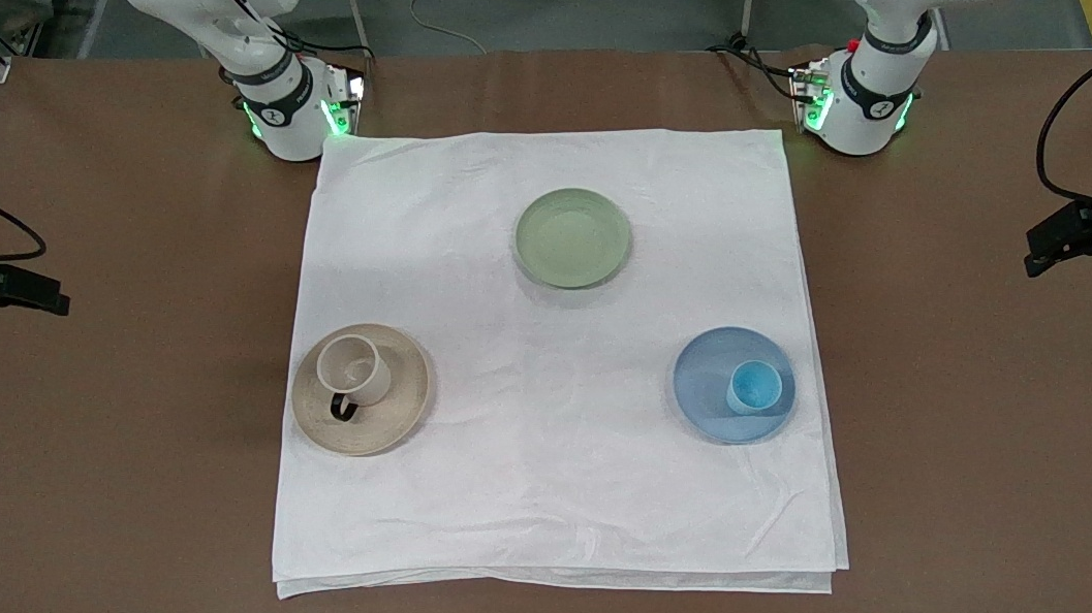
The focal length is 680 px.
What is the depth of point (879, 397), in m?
1.110
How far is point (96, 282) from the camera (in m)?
1.209
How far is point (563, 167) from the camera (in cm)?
125.6
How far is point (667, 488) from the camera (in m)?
1.058
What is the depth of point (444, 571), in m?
1.011
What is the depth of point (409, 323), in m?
1.156
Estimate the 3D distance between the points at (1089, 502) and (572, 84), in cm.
113.6
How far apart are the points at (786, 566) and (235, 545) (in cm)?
83.7
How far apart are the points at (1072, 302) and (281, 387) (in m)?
1.349
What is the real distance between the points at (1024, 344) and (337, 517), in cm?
115.2
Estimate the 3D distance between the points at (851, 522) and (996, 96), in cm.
90.4
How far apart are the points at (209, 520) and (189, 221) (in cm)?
56.1
